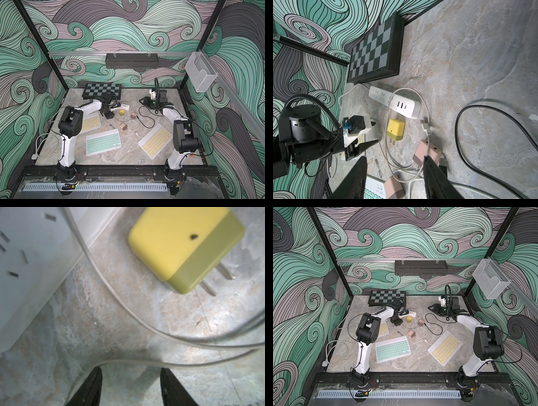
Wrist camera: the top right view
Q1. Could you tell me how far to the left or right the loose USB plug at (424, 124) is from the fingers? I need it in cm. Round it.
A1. right 7

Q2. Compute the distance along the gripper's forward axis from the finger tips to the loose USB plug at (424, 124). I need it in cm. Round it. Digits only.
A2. 13

